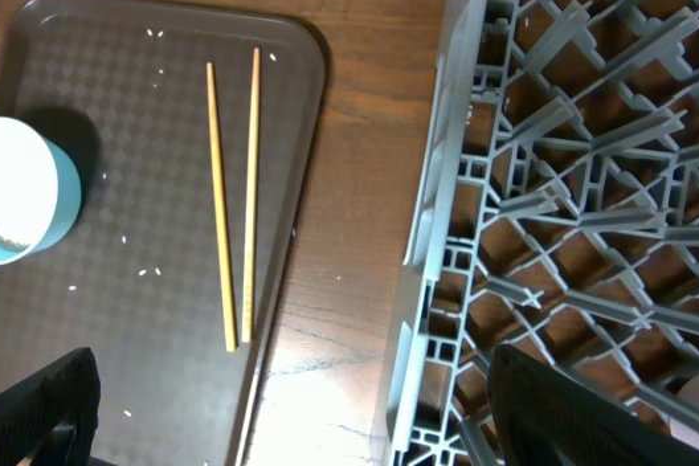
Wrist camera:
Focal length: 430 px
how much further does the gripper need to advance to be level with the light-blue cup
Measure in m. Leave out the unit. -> 0.290
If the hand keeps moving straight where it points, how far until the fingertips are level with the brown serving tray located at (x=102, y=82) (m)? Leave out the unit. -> 0.326
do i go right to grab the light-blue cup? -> No
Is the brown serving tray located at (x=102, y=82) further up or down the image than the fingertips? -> Up
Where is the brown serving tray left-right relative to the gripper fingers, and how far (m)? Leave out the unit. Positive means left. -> +0.175
